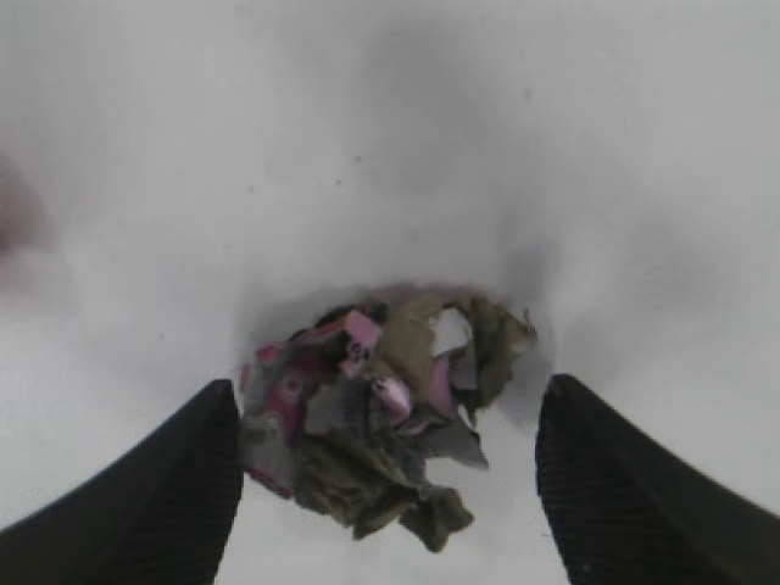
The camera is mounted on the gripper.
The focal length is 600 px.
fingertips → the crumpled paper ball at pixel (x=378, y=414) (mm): 15
